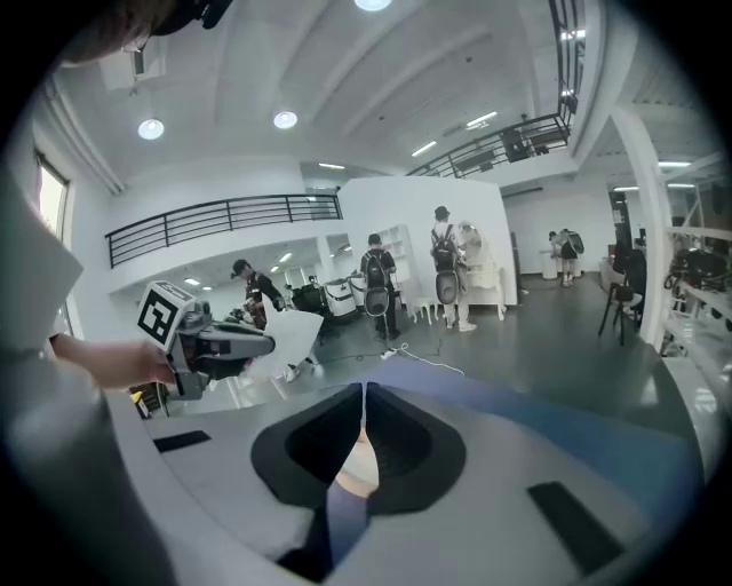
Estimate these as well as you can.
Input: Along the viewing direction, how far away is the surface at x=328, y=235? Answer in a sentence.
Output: Along the camera's viewing axis, the surface at x=328, y=235 is 4.51 m out.
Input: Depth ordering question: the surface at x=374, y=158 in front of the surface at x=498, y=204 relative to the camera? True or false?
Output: false
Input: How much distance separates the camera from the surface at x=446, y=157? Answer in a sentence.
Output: From the viewpoint of this photo, the surface at x=446, y=157 is 3.70 m away.
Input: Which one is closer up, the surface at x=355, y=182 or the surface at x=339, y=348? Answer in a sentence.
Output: In this photo, of the surface at x=355, y=182 and the surface at x=339, y=348, the one closer to the camera is the surface at x=339, y=348.
